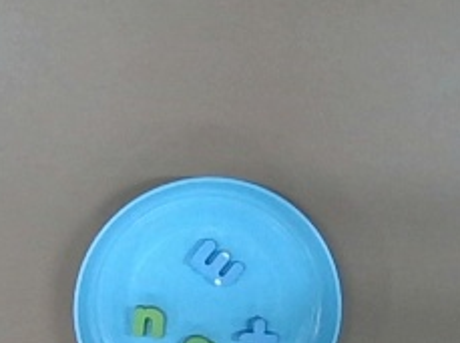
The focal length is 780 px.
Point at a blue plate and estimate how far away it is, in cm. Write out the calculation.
Position in the image: (211, 289)
Opposite edges: (75, 307), (340, 307)
Span in pixels = 340 - 75 = 265 px
True span ~ 19.8 cm
Depth = focal length * true span / span in pixels = 780 * 19.8 / 265 = 58.3 cm
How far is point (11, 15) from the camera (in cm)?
57.2
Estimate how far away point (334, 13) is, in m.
0.583
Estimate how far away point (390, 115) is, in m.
0.595
